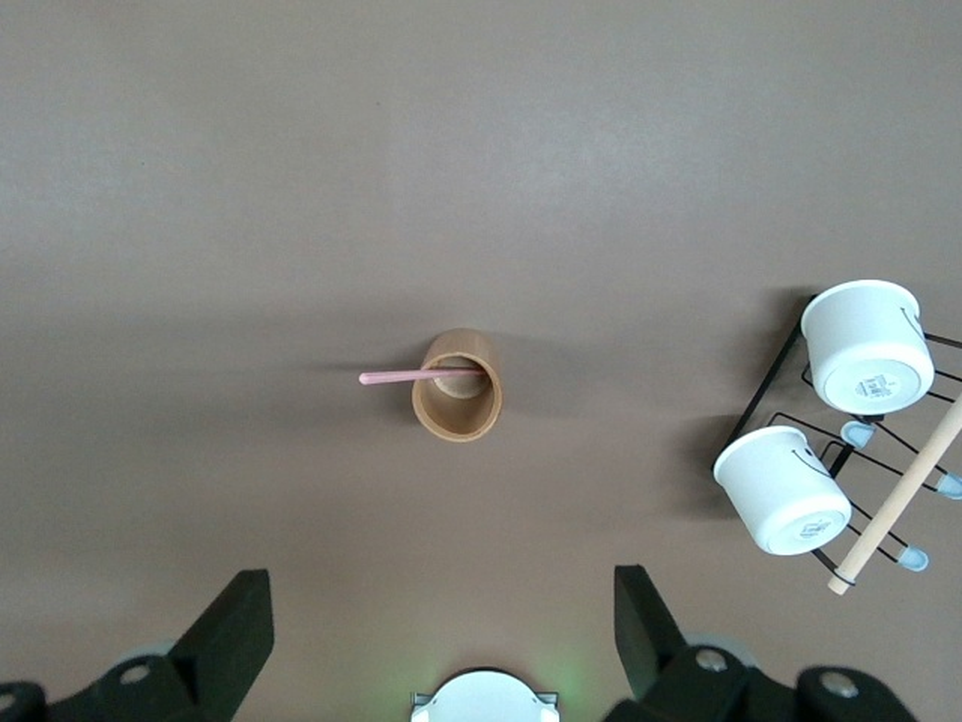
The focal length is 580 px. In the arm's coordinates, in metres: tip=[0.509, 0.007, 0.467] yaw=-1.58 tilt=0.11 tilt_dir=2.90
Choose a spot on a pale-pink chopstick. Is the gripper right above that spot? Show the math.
Pale-pink chopstick: pixel (426, 375)
Spot straight below the gripper: (481, 319)
Offset right in the picture ~ -0.047 m
Offset up in the picture ~ -0.031 m
Picture right, in the arm's axes = (cos(yaw), sin(yaw)) = (cos(-1.58), sin(-1.58)) = (-0.009, -1.000)
Picture up, in the arm's axes = (-sin(yaw), cos(yaw)) = (1.000, -0.009)
Move = offset right * picture right + offset up * picture up = -0.047 * (-0.009, -1.000) + (-0.031) * (1.000, -0.009) = (-0.031, 0.047) m
Target = tip + move = (0.509, 0.007) + (-0.031, 0.047) = (0.478, 0.054) m
Length of the move = sqrt((-0.031)**2 + 0.047**2) = 0.056 m
Lined up (within 0.02 m)? 0.056 >= 0.02, so no
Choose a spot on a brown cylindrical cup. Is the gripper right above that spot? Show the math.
Brown cylindrical cup: pixel (459, 406)
Spot straight below the gripper: (481, 319)
Offset right in the picture ~ -0.022 m
Offset up in the picture ~ -0.077 m
Picture right, in the arm's axes = (cos(yaw), sin(yaw)) = (cos(-1.58), sin(-1.58)) = (-0.009, -1.000)
Picture up, in the arm's axes = (-sin(yaw), cos(yaw)) = (1.000, -0.009)
Move = offset right * picture right + offset up * picture up = -0.022 * (-0.009, -1.000) + (-0.077) * (1.000, -0.009) = (-0.077, 0.023) m
Target = tip + move = (0.509, 0.007) + (-0.077, 0.023) = (0.432, 0.030) m
Length of the move = sqrt((-0.077)**2 + 0.023**2) = 0.080 m
Lined up (within 0.02 m)? 0.080 >= 0.02, so no
